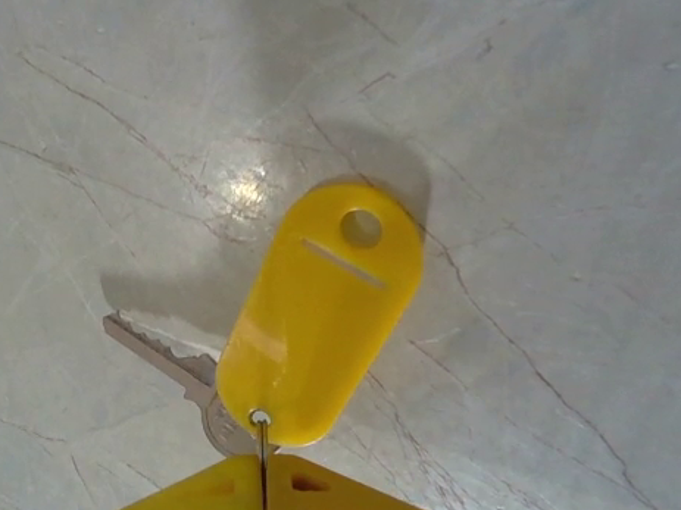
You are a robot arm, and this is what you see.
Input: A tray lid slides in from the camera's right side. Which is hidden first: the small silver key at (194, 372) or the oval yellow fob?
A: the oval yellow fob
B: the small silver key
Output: A
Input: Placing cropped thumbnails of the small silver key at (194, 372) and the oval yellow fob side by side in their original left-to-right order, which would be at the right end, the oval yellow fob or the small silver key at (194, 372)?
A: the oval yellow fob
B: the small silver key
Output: A
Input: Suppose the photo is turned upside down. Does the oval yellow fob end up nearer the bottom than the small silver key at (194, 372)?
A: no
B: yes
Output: B
